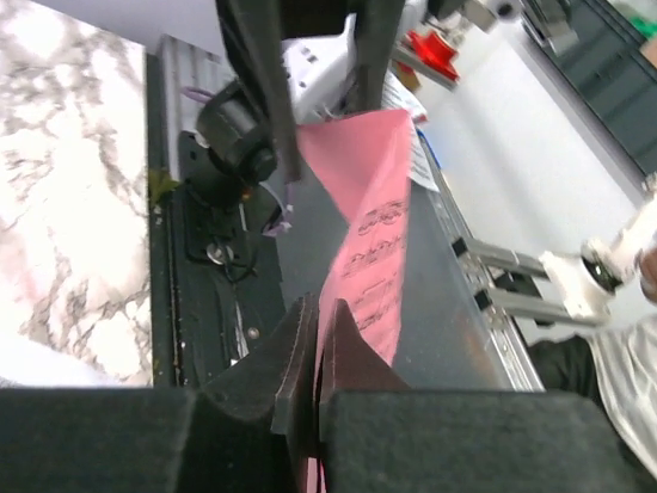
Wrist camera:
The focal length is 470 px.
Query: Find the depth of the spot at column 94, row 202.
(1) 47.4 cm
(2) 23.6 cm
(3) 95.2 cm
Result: 1
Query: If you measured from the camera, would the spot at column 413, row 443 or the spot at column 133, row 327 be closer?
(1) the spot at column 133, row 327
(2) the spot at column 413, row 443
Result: 2
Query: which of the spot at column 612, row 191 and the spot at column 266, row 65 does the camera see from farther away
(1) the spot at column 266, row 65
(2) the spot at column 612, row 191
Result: 2
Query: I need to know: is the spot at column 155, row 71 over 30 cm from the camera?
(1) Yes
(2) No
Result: 1
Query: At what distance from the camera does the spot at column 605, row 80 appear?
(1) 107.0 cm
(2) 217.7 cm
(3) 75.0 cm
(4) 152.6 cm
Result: 2
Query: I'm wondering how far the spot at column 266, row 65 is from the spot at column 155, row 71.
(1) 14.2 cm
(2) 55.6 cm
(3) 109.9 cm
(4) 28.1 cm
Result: 2
